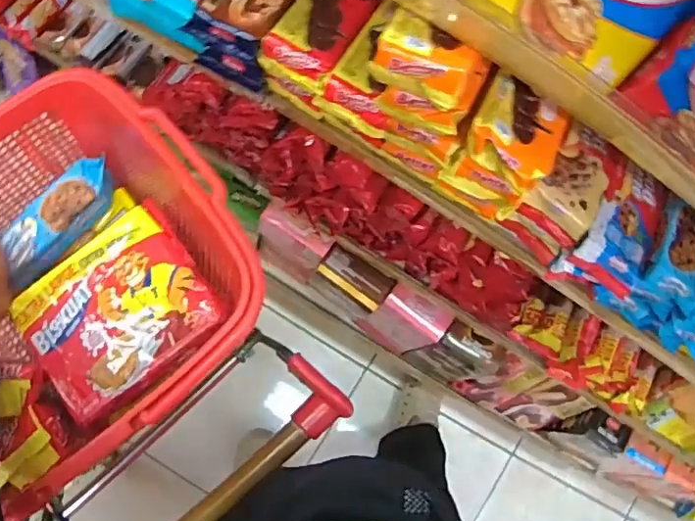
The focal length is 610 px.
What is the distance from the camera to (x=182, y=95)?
2.137ft

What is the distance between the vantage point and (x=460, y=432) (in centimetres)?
118.6

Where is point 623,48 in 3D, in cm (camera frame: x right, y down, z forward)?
(16.9, -12.2, 32.0)

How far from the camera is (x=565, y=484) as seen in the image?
3.945 feet

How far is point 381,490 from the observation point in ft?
1.42

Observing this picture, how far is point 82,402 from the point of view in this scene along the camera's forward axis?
454 millimetres

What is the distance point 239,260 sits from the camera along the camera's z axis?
0.44m

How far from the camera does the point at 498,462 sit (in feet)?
4.00

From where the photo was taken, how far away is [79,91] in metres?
0.47

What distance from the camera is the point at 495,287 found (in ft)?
2.38
